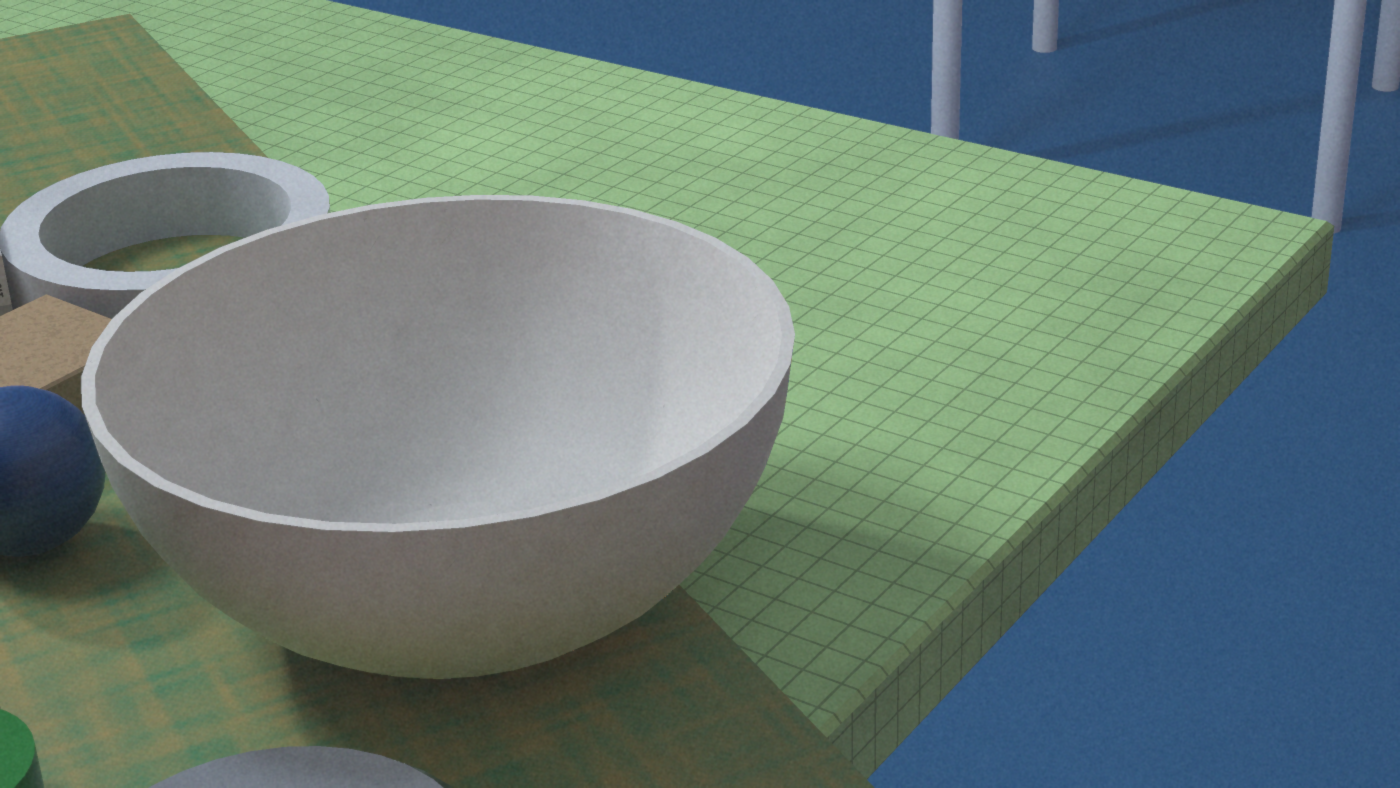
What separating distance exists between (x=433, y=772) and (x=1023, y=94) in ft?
6.88

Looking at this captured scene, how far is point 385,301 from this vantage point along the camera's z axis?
0.60 m

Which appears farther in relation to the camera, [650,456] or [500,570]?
[650,456]

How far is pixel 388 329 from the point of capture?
606mm

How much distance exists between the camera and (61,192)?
2.372 feet

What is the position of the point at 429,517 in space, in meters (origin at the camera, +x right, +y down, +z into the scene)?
(-0.069, 0.031, 0.586)

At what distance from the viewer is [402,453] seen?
1.969ft

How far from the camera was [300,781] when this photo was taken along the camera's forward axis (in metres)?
0.45

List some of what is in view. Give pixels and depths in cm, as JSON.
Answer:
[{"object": "bowl", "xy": [443, 423], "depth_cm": 60.5}]

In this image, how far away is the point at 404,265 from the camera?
0.60m

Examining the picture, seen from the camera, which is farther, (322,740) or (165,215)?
(165,215)

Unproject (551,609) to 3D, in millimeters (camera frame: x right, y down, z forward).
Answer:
(-31, 45, 484)

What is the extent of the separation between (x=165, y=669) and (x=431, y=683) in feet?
0.21

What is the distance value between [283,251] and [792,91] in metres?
1.99

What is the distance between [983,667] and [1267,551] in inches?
10.39

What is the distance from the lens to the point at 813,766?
1.640 feet

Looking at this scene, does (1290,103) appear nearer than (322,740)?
No

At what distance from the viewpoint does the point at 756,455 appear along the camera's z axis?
0.51 meters
